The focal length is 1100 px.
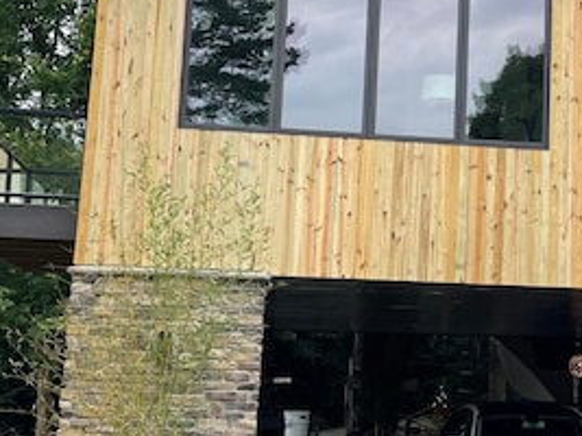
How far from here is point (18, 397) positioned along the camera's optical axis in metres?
18.4

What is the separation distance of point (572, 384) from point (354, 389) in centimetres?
509

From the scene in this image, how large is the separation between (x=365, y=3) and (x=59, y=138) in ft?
28.9

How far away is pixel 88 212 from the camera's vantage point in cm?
872

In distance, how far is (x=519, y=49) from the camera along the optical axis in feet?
30.2

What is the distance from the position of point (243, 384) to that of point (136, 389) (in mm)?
887

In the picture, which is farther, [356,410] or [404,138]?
[356,410]

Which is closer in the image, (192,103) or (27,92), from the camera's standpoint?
(192,103)

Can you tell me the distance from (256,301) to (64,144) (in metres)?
8.17

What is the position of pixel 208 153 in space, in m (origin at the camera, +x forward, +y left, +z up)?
(8.79, 0.65, 0.51)

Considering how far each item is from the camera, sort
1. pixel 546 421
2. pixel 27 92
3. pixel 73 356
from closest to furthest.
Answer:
pixel 73 356
pixel 546 421
pixel 27 92

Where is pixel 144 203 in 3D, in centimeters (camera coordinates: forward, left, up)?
(872, 114, 11)

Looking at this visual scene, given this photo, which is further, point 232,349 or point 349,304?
point 349,304

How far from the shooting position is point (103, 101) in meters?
8.79

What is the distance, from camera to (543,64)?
30.0 feet

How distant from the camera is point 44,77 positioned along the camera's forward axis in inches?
693

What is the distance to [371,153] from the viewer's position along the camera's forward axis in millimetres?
8874

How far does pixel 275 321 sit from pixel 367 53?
7.49 metres

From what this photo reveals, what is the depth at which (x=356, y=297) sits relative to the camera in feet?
36.6

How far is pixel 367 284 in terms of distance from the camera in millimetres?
9232

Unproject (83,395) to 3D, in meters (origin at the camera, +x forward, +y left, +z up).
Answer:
(8.58, 1.58, -1.36)

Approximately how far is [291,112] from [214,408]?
242cm

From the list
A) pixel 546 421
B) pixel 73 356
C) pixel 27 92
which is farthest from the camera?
pixel 27 92
